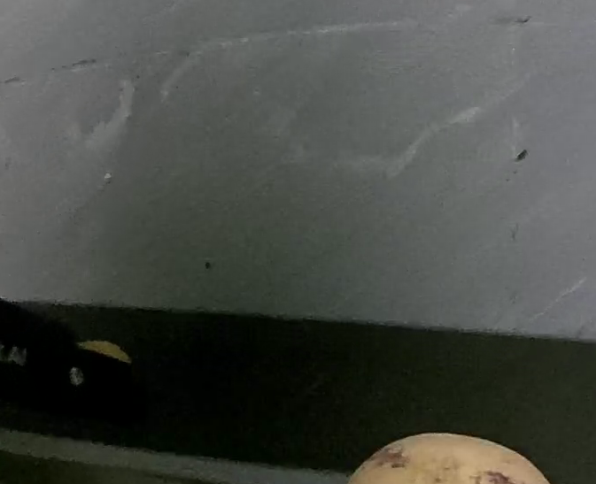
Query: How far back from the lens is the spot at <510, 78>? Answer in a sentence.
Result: The spot at <510, 78> sits about 240 millimeters away.
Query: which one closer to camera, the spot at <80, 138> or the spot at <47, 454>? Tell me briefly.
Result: The spot at <47, 454>, it seems.
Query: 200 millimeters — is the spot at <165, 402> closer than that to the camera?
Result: Nope
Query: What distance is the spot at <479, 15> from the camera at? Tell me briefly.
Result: 234 millimeters from the camera.
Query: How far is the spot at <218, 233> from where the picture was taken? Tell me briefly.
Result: 329 millimeters.
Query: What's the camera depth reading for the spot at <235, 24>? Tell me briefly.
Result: Approximately 275 millimeters.
